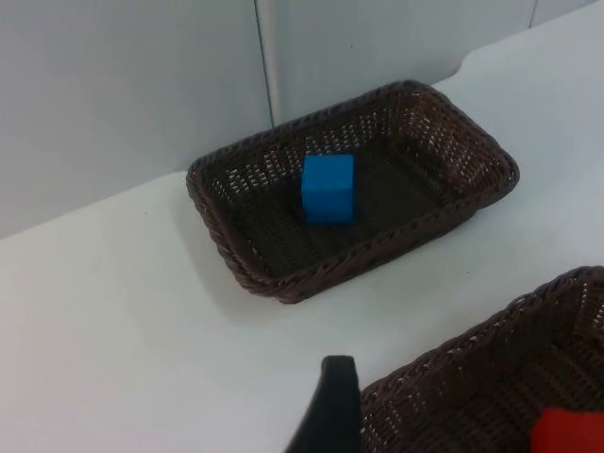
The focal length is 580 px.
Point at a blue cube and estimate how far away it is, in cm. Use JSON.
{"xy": [327, 174], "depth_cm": 56.3}
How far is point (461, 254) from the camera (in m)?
0.581
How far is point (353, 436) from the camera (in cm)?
8.7
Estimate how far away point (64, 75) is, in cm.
54.1
